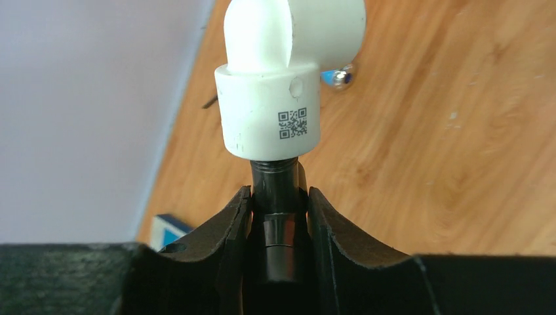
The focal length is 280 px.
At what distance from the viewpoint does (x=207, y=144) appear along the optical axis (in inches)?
22.16

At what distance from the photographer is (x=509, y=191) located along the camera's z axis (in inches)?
11.09

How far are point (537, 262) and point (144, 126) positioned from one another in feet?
2.19

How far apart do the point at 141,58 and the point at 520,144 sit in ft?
1.99

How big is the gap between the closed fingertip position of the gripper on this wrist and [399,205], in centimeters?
24.4

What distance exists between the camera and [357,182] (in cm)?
37.6

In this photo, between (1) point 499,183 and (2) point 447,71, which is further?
(2) point 447,71

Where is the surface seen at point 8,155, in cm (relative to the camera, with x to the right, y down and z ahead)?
(-45.9, -0.8, 46.9)

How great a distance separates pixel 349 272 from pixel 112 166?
655 millimetres

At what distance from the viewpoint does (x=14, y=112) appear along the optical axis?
0.45m

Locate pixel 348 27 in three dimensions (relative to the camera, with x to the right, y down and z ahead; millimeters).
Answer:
(21, -43, 91)

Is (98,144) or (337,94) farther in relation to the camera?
(98,144)

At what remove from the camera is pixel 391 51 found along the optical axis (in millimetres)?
358

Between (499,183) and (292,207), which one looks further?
(499,183)

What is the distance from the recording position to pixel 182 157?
612mm

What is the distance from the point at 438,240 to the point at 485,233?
0.150 feet

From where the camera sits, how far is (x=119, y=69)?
1.732 ft

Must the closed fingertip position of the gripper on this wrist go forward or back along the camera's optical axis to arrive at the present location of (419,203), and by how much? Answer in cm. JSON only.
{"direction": "forward", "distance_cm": 18.1}

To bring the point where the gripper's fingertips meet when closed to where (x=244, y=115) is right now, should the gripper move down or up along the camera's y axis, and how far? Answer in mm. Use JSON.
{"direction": "up", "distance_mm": 32}

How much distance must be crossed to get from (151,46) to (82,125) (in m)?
0.20

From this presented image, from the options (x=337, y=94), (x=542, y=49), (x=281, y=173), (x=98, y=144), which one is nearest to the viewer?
(x=281, y=173)

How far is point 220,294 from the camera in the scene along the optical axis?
0.224 ft

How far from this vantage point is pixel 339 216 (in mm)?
104

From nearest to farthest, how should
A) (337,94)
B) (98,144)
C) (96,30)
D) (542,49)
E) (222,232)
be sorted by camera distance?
(222,232) < (542,49) < (337,94) < (96,30) < (98,144)

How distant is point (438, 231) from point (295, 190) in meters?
0.27

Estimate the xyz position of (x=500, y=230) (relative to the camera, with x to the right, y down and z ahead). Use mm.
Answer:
(220, 71, 284)

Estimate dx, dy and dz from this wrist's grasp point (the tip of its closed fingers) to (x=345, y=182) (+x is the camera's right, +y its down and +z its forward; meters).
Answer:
(0.086, 0.013, 0.237)
